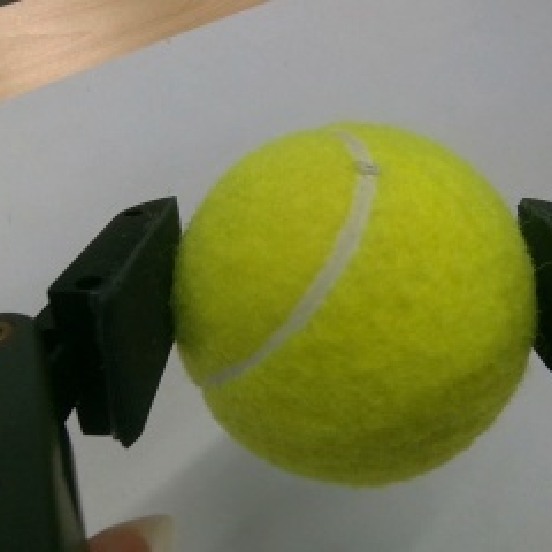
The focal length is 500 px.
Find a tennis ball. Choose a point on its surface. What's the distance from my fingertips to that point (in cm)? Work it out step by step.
Where the fingertips would meet: pixel (336, 254), depth ~ 10.8 cm
Tennis ball: pixel (353, 288), depth ~ 6.2 cm
Forward = object depth - fingertip depth = 6.2 - 10.8 = -4.6 cm
Right of the fingertips ~ 0.0 cm
Down from the fingertips ~ 0.6 cm
Straight-line distance = sqrt(forward**2 + right**2 + down**2) = sqrt((-4.6)**2 + 0.0**2 + 0.6**2) = 4.6 cm
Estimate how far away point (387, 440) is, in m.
0.069
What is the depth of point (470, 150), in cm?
25.6
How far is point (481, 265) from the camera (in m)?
0.068
